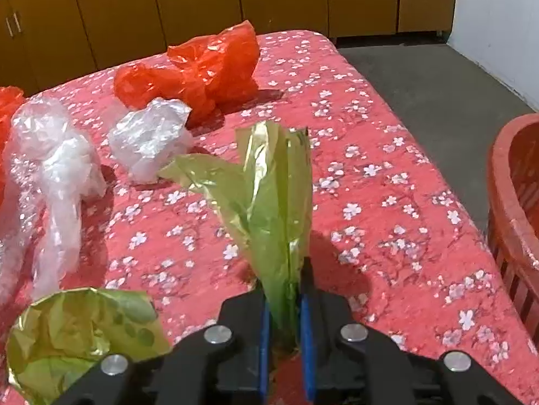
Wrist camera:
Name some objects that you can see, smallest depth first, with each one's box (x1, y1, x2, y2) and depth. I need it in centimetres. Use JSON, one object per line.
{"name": "clear plastic bag", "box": [10, 98, 106, 300], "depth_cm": 18.4}
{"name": "clear plastic bag", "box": [108, 97, 193, 184], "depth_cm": 21.2}
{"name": "red plastic bag", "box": [114, 62, 216, 128], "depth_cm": 22.9}
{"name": "red plastic bag", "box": [167, 21, 260, 106], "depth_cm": 26.1}

